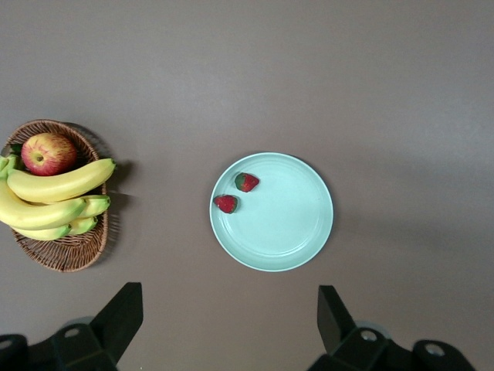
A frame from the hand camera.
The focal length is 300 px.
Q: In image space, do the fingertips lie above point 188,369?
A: yes
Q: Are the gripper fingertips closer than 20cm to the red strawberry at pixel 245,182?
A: no
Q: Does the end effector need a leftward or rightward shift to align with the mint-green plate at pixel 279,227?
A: right
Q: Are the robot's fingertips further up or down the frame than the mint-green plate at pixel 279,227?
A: down
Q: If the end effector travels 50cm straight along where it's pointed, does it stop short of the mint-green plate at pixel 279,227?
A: no
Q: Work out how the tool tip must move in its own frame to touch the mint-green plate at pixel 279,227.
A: 5.9cm to the right, 3.3cm down, 33.8cm forward
